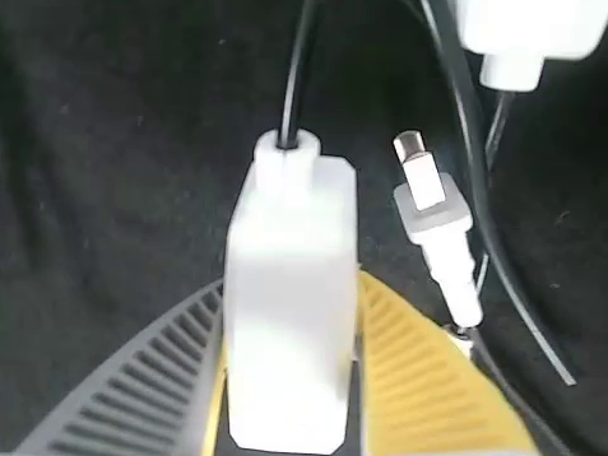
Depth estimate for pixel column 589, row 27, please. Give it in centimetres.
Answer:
About 10.9 centimetres from the camera.
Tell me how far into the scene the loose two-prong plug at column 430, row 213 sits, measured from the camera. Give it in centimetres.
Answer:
Looks like 13.0 centimetres.
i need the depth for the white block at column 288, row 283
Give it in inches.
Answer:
4.0 inches or so.
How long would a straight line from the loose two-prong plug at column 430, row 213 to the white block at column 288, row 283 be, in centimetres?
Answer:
They're about 4.5 centimetres apart.
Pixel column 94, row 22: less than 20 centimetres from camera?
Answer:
Yes.
